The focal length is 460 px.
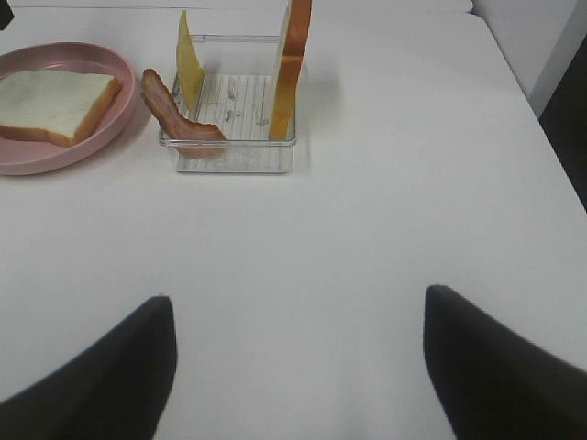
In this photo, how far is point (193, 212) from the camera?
1.439ft

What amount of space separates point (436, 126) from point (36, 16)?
1.882 ft

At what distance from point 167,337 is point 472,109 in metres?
0.512

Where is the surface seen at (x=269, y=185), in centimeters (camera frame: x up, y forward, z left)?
(1.8, 46.1, 2.4)

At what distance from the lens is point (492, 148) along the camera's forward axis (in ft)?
1.632

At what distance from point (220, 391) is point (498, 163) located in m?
0.355

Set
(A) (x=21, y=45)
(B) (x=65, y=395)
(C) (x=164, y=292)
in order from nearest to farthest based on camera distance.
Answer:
(B) (x=65, y=395), (C) (x=164, y=292), (A) (x=21, y=45)

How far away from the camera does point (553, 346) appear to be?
35.6cm

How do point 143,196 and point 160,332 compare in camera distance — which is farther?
point 143,196

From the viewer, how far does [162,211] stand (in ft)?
1.440

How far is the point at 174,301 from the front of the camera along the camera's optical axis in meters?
0.377

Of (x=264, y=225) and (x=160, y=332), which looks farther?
(x=264, y=225)

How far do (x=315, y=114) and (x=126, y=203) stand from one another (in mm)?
232

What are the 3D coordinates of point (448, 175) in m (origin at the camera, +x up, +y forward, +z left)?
(0.028, 0.472, -0.159)

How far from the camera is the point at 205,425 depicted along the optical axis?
0.317 meters

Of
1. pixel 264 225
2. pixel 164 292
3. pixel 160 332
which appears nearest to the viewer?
pixel 160 332

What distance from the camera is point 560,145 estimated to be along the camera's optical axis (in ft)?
1.875

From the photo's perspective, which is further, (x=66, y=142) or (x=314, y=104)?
(x=314, y=104)

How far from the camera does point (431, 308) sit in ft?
0.373

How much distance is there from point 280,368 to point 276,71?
0.912ft

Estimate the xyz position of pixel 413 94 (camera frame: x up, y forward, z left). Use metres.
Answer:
(0.131, 0.558, -0.146)

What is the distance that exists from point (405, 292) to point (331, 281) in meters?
0.062

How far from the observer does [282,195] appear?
17.84 inches
